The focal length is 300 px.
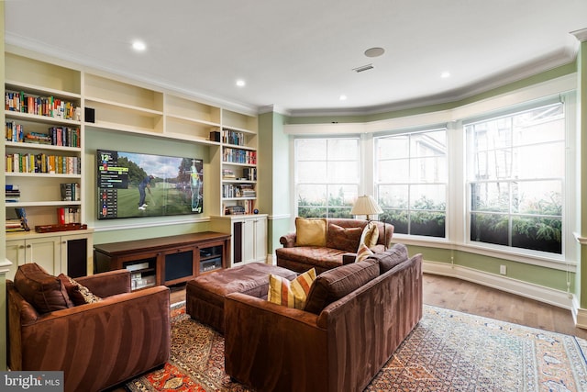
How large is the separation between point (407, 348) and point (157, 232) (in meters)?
3.51

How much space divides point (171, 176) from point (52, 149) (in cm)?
148

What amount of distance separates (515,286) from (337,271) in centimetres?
327

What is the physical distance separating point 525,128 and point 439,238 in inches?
74.8

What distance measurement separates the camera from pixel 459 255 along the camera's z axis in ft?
14.7

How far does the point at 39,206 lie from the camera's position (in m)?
3.17

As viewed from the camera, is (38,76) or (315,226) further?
(315,226)

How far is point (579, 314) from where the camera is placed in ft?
9.46

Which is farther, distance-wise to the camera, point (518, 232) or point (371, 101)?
point (371, 101)

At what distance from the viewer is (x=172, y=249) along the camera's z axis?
388cm

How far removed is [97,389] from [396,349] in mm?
2126

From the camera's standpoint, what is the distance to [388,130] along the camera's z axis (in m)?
5.18

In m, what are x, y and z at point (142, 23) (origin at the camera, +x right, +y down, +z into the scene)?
(-1.33, -1.52, 2.63)

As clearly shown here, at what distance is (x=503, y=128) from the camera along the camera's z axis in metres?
3.98

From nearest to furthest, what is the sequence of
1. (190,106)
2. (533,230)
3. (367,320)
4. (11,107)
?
1. (367,320)
2. (11,107)
3. (533,230)
4. (190,106)

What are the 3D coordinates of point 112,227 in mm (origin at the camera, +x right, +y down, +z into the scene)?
(-2305, 397, 3795)

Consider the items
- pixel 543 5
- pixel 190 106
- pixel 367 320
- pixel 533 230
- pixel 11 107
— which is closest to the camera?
pixel 367 320

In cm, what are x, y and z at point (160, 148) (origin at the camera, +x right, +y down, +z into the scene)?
(-194, -69, 433)

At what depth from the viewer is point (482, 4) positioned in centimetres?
234

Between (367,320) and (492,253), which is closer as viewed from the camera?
(367,320)

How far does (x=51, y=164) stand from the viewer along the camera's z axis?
3.15 m

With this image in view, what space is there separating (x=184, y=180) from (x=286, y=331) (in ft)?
11.5

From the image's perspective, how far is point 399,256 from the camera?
2.54m
